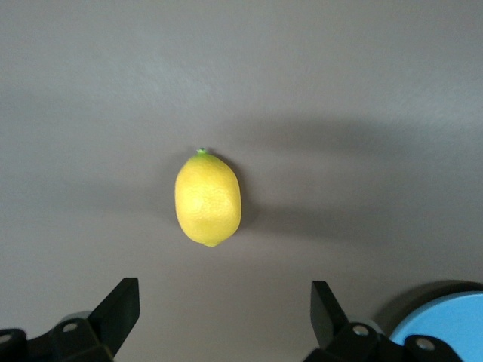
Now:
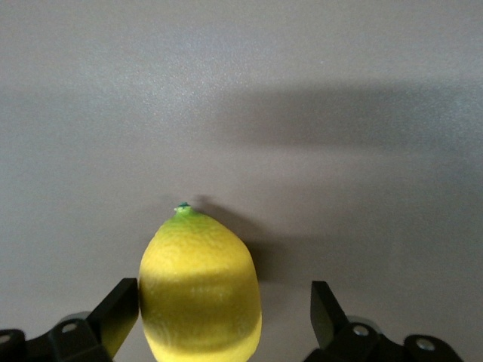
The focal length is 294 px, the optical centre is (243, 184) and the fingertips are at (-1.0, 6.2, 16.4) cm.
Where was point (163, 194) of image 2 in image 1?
[187, 145]
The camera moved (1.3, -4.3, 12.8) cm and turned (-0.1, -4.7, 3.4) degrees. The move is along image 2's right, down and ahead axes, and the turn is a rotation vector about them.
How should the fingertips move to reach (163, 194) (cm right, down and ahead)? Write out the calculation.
Same point in image 1: (187, 145)
Lens distortion: small
Corrected for the turn = (187, 145) rotated by (0.1, 4.7, -3.4) degrees = (209, 148)
Parallax in x = 209 - 163 = 46 px
Pixels from centre = 209 - 243 = -34 px
Depth = (focal length × move right - pixels from centre × move ahead) / parallax = (294 × 1.3 - (-34) × 12.8) / 46 = (382.2 - (-435.2)) / 46 = 817.4 / 46 = 17.8 cm
Right of the camera = (x - centre x) × depth / focal length = (163 - 243) × 17.8 / 294 = -4.8 cm
Down from the camera = (y - centre y) × depth / focal length = (194 - 184) × 17.8 / 294 = 0.6 cm
From the fingertips = (right, down, depth) - fingertips = (-4.8, 0.6, 17.8) - (-1.0, 6.2, 16.4) = (-3.8, -5.6, 1.4) cm
Between the fingers? no
